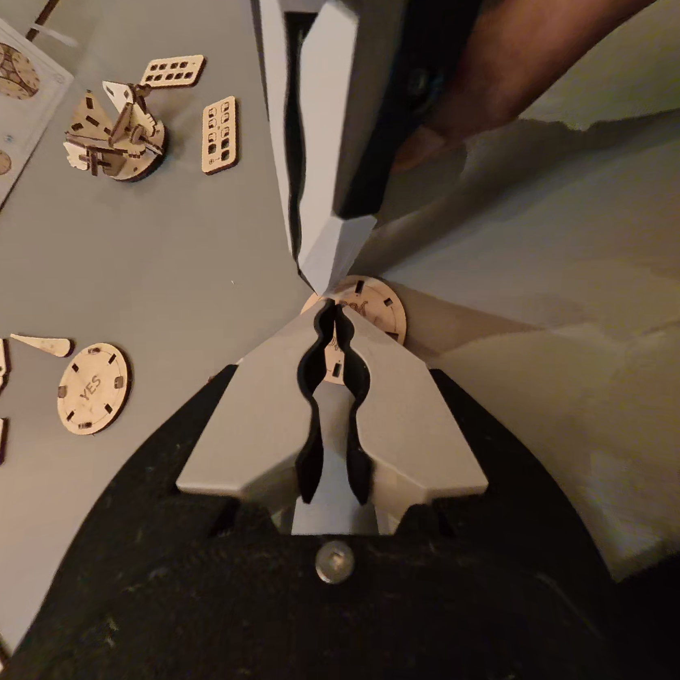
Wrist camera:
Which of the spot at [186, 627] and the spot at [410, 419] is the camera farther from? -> the spot at [410, 419]
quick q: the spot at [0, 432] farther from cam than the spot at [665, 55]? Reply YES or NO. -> YES
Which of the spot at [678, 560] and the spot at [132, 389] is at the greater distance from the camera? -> the spot at [132, 389]
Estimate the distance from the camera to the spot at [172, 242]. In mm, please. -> approximately 204 mm
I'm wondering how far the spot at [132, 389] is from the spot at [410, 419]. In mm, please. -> approximately 172 mm
